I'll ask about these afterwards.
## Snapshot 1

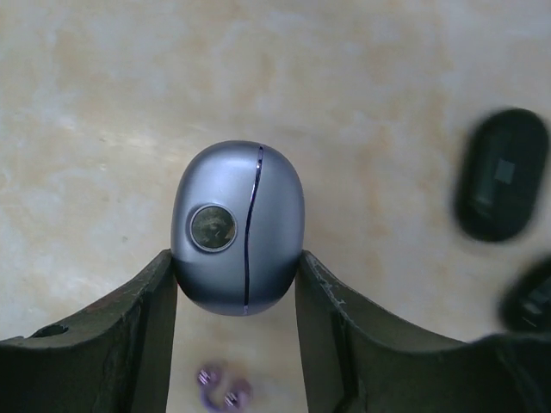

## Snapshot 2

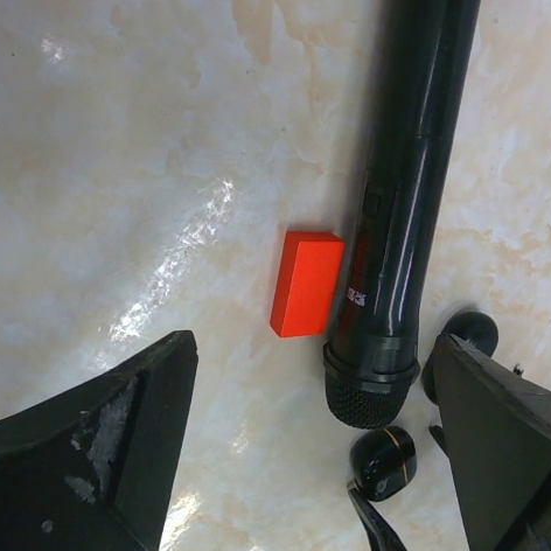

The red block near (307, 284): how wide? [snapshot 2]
0.029 metres.

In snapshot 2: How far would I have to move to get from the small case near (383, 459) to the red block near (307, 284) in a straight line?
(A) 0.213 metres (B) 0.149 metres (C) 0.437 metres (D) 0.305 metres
(B) 0.149 metres

